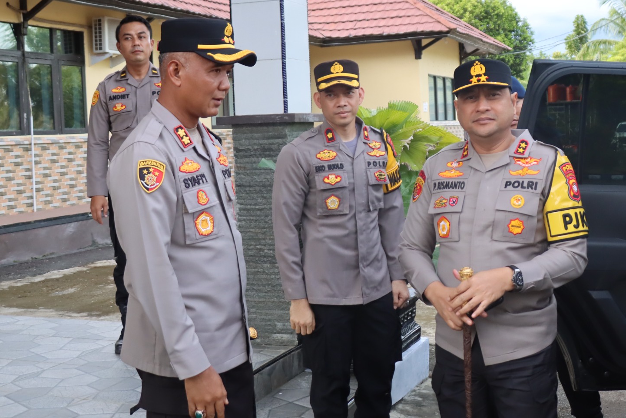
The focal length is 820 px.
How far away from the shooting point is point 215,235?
2.54 meters

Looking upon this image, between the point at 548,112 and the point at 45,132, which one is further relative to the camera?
the point at 45,132

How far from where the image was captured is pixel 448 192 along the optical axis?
2891 millimetres

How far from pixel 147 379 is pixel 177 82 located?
0.90 m

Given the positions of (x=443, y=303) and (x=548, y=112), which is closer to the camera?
(x=443, y=303)

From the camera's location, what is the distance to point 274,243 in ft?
14.3

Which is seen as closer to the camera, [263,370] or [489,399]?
[489,399]

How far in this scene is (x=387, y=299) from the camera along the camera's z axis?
3662 millimetres

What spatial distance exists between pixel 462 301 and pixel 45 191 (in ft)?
28.0

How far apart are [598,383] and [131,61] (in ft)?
9.50

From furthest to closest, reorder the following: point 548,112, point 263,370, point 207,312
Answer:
1. point 263,370
2. point 548,112
3. point 207,312

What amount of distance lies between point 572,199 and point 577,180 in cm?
53

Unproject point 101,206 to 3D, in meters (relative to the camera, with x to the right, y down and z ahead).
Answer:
(-1.13, -0.01, 4.52)

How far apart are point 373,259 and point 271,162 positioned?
130 centimetres

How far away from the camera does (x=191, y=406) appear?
2410 millimetres

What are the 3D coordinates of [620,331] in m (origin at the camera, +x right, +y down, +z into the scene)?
(1.18, 0.47, 3.06)

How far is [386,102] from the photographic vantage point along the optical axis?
1845 centimetres

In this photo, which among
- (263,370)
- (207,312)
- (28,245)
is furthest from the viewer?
(28,245)

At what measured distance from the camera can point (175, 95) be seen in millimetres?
2534

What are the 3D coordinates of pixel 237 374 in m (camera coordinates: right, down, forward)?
(-0.24, 0.53, 2.65)

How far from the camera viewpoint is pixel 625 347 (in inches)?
121

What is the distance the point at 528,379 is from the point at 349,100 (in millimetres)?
1474

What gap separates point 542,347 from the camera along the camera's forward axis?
2729 mm
